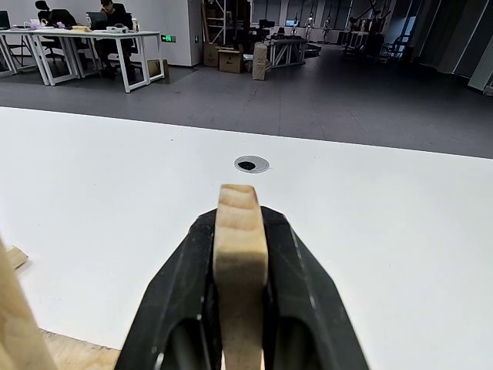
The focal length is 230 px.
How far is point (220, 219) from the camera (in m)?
0.070
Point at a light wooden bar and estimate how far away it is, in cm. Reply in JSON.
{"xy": [238, 203], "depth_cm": 7.8}
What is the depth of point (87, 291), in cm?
19.8
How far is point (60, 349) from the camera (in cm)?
13.9
